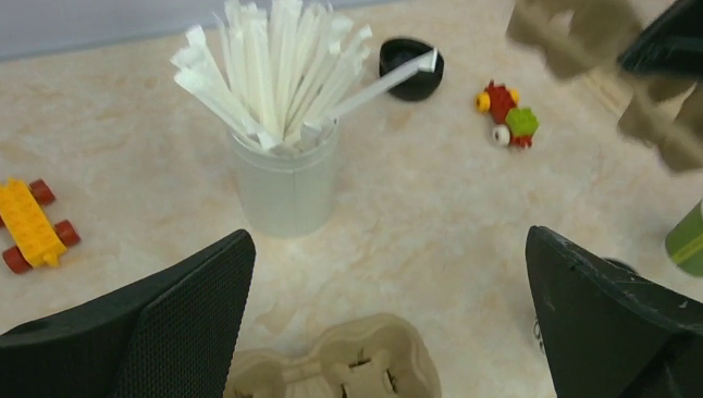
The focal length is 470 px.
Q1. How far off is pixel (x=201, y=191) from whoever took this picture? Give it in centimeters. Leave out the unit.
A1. 56.5

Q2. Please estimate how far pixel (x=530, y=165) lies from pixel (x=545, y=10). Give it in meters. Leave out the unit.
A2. 0.304

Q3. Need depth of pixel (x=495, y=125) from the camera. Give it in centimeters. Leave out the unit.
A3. 65.7

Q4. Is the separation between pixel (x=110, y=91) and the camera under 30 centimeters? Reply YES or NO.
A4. NO.

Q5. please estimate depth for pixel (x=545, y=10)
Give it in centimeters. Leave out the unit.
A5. 35.2

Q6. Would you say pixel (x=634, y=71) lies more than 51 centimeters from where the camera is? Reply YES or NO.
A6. NO.

